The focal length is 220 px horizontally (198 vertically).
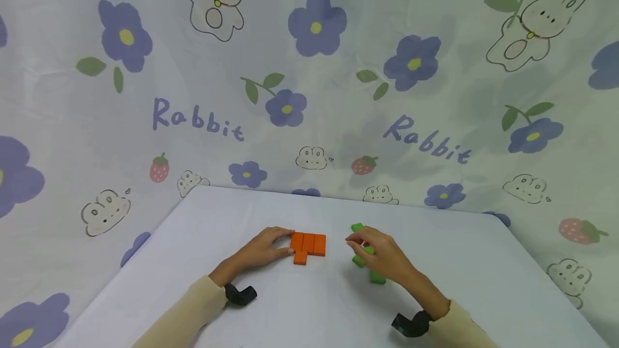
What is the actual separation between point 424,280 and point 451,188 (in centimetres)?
41.2

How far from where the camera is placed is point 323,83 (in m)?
0.527

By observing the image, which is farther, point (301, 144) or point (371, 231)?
point (301, 144)

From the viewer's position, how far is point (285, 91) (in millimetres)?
544

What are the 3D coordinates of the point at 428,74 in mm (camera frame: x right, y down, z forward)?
(250, -243, 495)

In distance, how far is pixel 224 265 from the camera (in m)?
0.454

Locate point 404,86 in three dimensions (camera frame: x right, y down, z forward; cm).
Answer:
(20.6, -22.3, 51.4)

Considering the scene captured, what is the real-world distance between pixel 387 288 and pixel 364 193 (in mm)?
317

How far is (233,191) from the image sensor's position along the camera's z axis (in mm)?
739

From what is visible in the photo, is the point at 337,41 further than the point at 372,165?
No

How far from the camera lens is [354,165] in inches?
26.28

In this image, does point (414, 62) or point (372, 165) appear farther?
point (372, 165)

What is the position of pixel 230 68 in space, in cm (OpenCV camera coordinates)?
(-19.4, -26.8, 51.4)

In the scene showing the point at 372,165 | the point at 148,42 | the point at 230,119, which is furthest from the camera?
the point at 372,165

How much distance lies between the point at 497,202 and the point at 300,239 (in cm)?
61.9

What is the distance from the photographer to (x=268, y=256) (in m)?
0.486

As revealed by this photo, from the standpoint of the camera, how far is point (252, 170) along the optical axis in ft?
2.292

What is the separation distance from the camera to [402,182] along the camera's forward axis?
0.694 m

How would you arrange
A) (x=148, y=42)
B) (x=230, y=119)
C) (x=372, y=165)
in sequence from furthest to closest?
(x=372, y=165), (x=230, y=119), (x=148, y=42)

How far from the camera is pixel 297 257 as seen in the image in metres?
0.529

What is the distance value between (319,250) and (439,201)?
1.427 feet

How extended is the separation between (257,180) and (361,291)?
0.455 metres

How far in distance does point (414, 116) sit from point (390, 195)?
0.954ft
